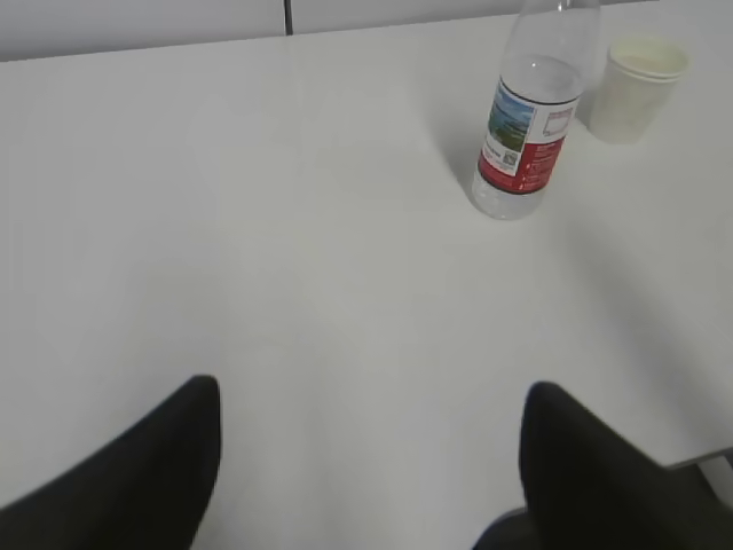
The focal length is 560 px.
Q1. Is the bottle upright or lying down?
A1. Upright

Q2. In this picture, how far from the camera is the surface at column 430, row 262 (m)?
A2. 0.450 m

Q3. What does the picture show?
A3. A clear plastic bottle with a red and white label and a pale cup stand on a white table, with dark gripper fingers at the bottom edge.

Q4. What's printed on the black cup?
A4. The cup isn't black; it's pale cream.

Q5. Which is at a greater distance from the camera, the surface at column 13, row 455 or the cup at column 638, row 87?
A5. The cup at column 638, row 87

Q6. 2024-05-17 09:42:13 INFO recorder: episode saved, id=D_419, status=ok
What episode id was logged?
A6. D_419

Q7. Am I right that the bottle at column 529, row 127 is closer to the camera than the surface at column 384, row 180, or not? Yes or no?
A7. Yes

